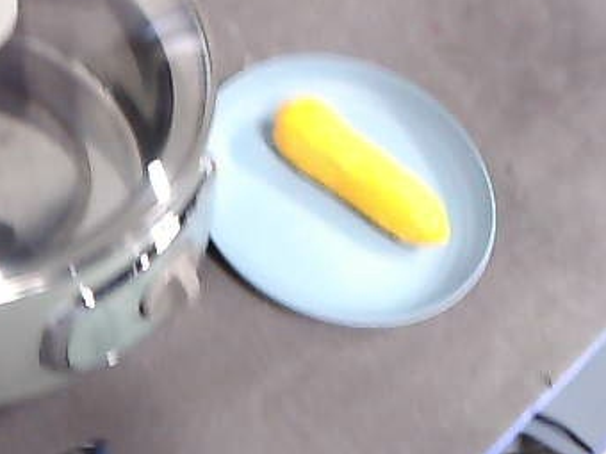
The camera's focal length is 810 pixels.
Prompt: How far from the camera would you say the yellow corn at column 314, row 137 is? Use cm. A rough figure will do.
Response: About 50 cm.

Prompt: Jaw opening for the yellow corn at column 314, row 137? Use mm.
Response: I'd say 41 mm.

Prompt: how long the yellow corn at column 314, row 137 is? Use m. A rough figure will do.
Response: It's 0.13 m long.

